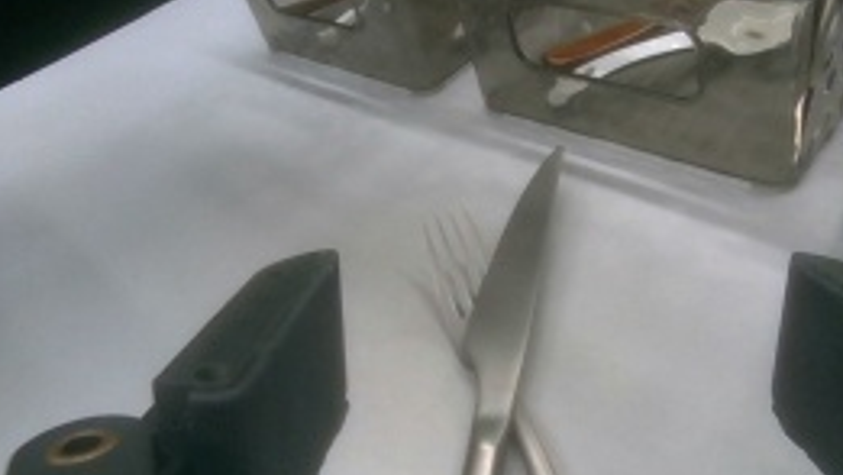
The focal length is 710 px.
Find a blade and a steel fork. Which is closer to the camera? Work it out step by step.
Blade: pixel (505, 305), depth ≈ 23.0 cm
Steel fork: pixel (457, 250), depth ≈ 26.9 cm
Compare the depths: 23.0 < 26.9
Answer: blade
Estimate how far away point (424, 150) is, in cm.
32.3
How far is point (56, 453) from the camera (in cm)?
6.4
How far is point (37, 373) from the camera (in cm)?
27.0
